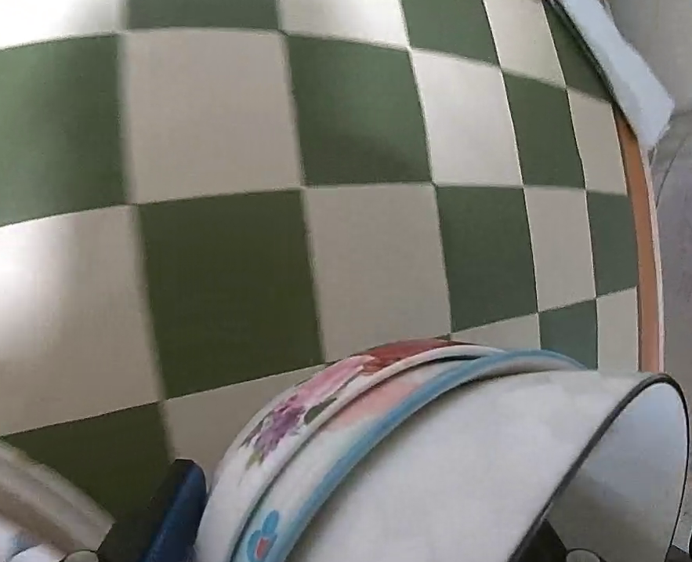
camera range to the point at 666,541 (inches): 3.9
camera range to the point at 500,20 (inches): 11.6
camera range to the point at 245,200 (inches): 8.3
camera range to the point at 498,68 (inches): 11.5
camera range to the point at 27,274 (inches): 6.5
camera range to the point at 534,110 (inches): 12.1
